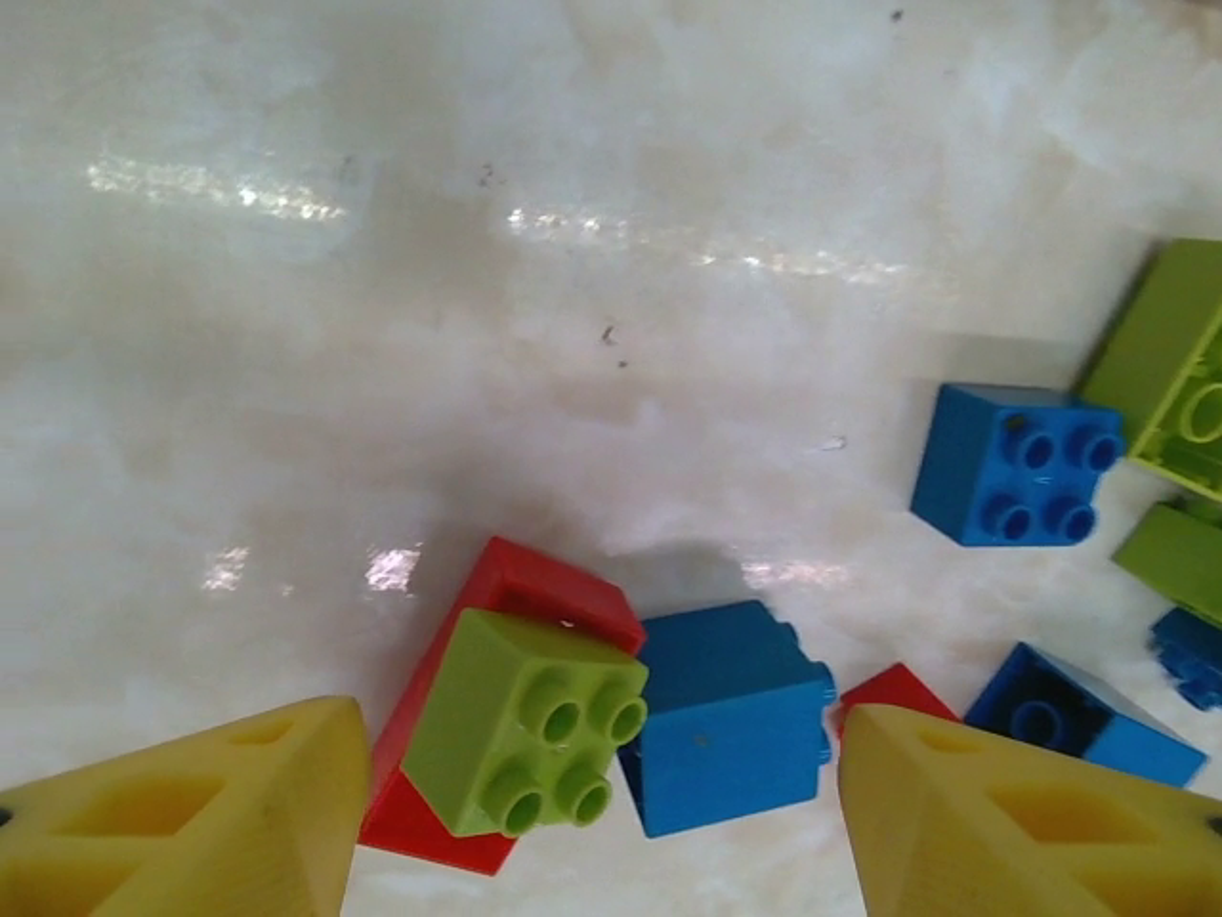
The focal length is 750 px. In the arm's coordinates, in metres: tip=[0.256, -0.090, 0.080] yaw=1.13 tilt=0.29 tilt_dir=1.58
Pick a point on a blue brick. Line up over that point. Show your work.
Blue brick: at (726, 717)
Spot straight below the gripper: (537, 570)
Error right in the image ≈ 0.035 m
Error up in the image ≈ -0.033 m
Image right, in the arm's axes = (cos(yaw), sin(yaw)) = (cos(1.13), sin(1.13)) = (0.427, 0.904)
Image up, in the arm's axes = (-sin(yaw), cos(yaw)) = (-0.904, 0.427)
Move = error right * image right + error up * image up = 0.035 * (0.427, 0.904) + (-0.033) * (-0.904, 0.427) = (0.045, 0.018) m
New position = tip + move = (0.256, -0.090) + (0.045, 0.018) = (0.301, -0.072) m
Length of the move = sqrt(0.045^2 + 0.018^2) = 0.048 m
Already lined up (within 0.02 m)? 0.048 >= 0.02, so no
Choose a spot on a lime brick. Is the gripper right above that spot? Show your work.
Lime brick: at (526, 723)
Spot straight below the gripper: (537, 570)
Error right in the image ≈ -0.006 m
Error up in the image ≈ -0.017 m
Image right, in the arm's axes = (cos(yaw), sin(yaw)) = (cos(1.13), sin(1.13)) = (0.427, 0.904)
Image up, in the arm's axes = (-sin(yaw), cos(yaw)) = (-0.904, 0.427)
Move = error right * image right + error up * image up = -0.006 * (0.427, 0.904) + (-0.017) * (-0.904, 0.427) = (0.013, -0.013) m
New position = tip + move = (0.256, -0.090) + (0.013, -0.013) = (0.269, -0.103) m
Length of the move = sqrt(0.013^2 + (-0.013)^2) = 0.018 m
Lined up (within 0.02 m)? 0.018 < 0.02, so yes
